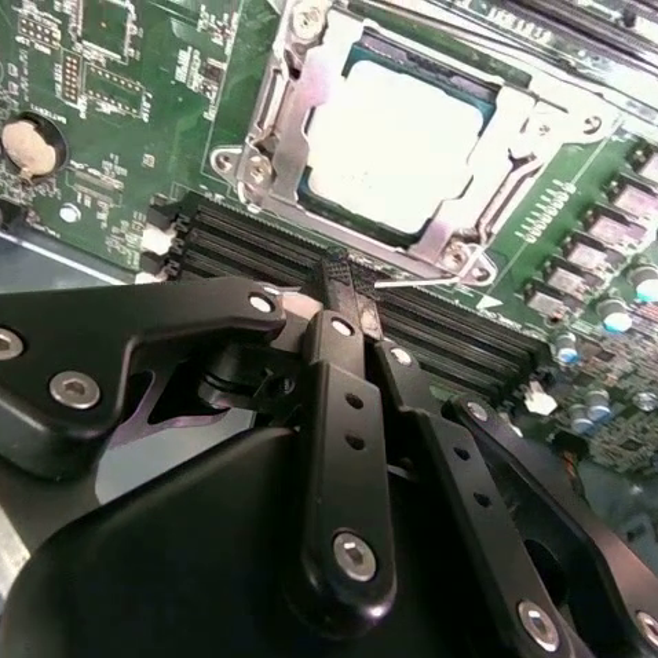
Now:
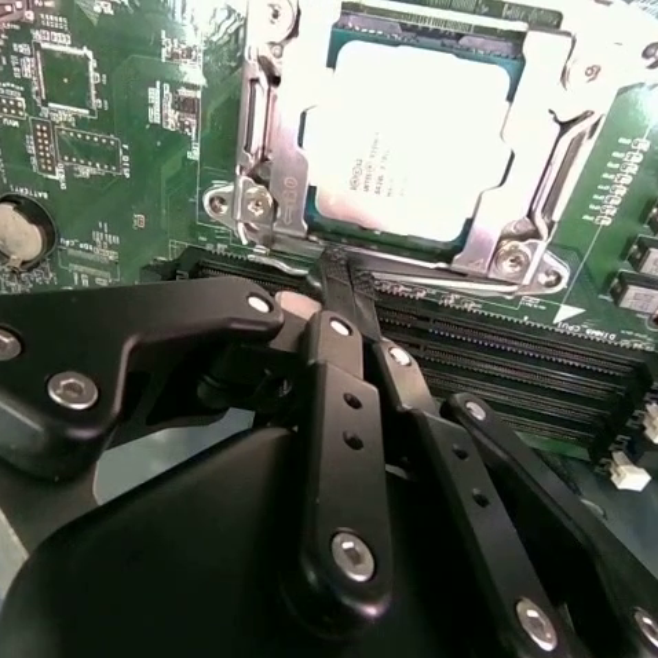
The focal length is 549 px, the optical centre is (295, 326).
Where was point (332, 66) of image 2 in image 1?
[345, 76]
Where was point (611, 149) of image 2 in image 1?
[546, 186]
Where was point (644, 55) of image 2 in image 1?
[585, 123]
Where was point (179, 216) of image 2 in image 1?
[186, 164]
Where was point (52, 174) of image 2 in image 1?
[75, 103]
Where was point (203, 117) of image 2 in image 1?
[224, 86]
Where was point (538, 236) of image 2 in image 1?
[479, 241]
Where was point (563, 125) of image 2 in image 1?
[515, 163]
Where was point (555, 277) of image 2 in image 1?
[485, 273]
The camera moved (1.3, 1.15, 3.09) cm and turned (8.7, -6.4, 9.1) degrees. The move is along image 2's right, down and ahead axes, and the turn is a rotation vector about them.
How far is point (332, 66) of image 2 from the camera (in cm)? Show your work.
Same point in image 1: (345, 76)
Lens distortion: small
Without the rotation = (345, 76) rotated by (-8.7, 6.4, -9.1) degrees = (371, 159)
Disparity in y = 159 - 66 = 93 px
Pixels from centre = 159 - 326 = -167 px
Depth = (focal length * move down - pixels from centre * move ahead) / disparity = (549 * 1.15 - (-167) * 3.09) / 93 = (631.35 - (-516.03)) / 93 = 1147.38 / 93 = 12.3 cm
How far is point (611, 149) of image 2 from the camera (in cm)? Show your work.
Same point in image 1: (546, 186)
Lens distortion: small
Without the rotation = (546, 186) rotated by (-8.7, 6.4, -9.1) degrees = (594, 223)
Disparity in y = 223 - 149 = 74 px
Pixels from centre = 223 - 326 = -103 px
Depth = (focal length * move down - pixels from centre * move ahead) / disparity = (549 * 1.15 - (-103) * 3.09) / 74 = (631.35 - (-318.27)) / 74 = 949.62 / 74 = 12.8 cm
